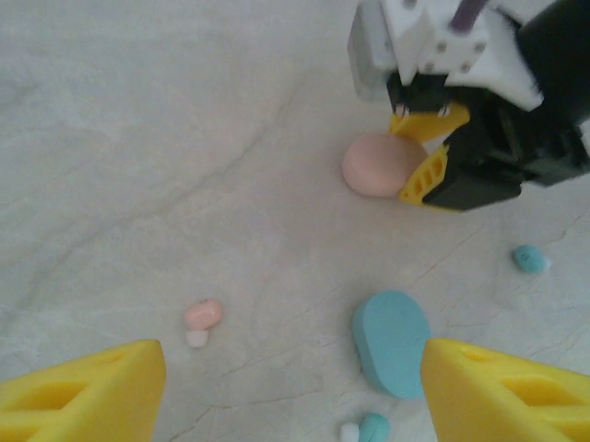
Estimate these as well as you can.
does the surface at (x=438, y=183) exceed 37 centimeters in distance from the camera No.
